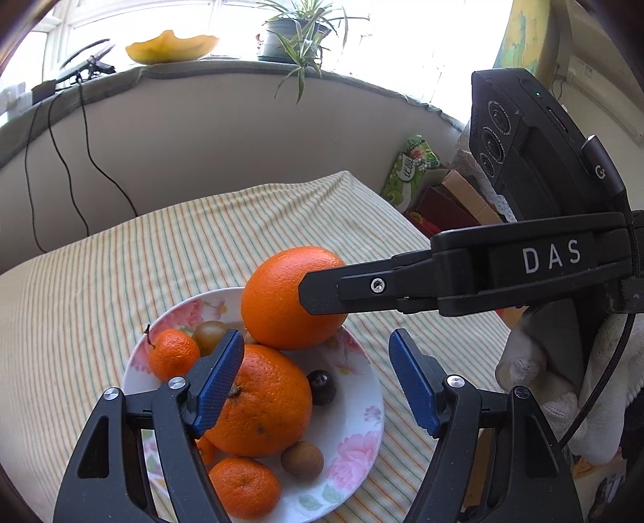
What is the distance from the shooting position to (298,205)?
0.335 meters

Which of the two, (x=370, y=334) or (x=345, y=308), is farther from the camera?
(x=370, y=334)

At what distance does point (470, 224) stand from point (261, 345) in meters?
0.727

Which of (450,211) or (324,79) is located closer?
(324,79)

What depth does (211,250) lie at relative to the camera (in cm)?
25.0

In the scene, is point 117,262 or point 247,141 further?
point 247,141

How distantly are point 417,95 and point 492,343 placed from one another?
0.769 metres

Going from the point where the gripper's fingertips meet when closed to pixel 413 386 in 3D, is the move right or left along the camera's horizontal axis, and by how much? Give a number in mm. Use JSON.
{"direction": "right", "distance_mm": 37}

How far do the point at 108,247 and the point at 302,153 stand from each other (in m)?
0.449

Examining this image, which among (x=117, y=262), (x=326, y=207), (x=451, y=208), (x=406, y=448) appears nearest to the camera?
(x=406, y=448)

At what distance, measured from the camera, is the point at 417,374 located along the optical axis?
7.9 cm

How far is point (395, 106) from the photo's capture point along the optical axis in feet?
1.835

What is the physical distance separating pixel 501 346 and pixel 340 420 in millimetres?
235

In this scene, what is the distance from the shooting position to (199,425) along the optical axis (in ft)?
0.201

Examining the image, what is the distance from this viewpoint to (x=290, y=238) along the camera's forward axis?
29.2 cm

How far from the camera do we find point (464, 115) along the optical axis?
759 millimetres

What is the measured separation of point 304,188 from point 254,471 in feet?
1.152

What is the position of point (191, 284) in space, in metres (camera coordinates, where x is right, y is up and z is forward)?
(-0.120, -0.017, 0.216)

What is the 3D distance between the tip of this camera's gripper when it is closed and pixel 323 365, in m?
0.060

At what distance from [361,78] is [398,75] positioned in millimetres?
194

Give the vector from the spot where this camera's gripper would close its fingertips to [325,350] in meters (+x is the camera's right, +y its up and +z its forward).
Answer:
(0.007, -0.028, 0.050)

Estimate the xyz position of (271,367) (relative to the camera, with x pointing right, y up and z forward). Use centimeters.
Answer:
(-2.5, -5.4, 12.3)

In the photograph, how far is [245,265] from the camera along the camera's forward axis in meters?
0.248

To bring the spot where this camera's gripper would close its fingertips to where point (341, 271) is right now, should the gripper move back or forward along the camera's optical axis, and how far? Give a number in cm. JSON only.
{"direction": "back", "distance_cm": 3.0}

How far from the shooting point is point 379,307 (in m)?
0.089

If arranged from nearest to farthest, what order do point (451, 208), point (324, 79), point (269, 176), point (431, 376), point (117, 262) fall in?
1. point (431, 376)
2. point (117, 262)
3. point (324, 79)
4. point (269, 176)
5. point (451, 208)

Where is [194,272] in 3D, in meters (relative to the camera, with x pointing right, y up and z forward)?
(-0.123, -0.005, 0.226)
